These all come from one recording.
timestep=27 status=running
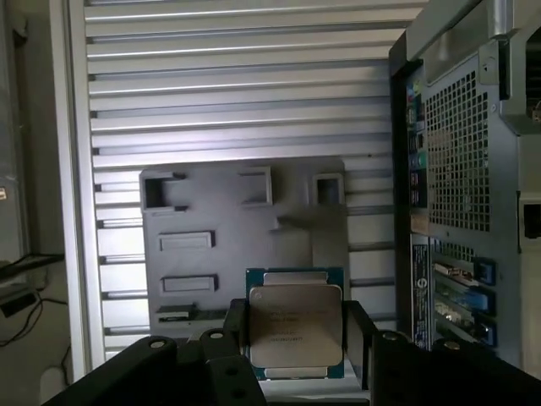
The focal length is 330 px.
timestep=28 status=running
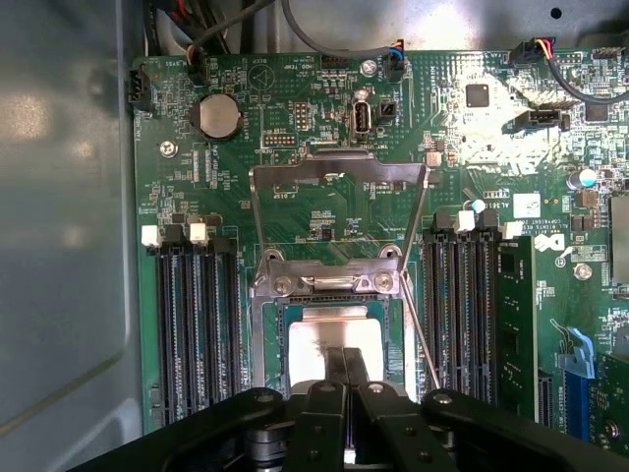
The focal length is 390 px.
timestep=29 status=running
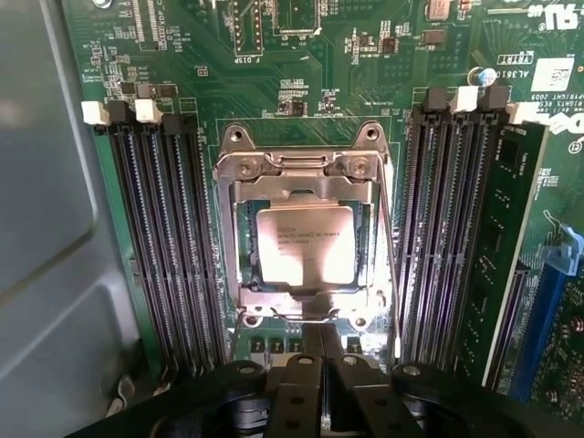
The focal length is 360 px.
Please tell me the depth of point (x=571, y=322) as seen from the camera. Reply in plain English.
Looks like 15.1 cm.

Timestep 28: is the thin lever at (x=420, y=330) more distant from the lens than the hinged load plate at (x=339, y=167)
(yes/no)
Yes.

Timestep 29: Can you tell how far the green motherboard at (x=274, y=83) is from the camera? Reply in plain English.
The camera is 14.2 cm from the green motherboard at (x=274, y=83).

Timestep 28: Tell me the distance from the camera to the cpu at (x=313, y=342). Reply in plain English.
It's 17.6 cm away.

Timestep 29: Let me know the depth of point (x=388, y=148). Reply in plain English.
About 14.9 cm from the camera.

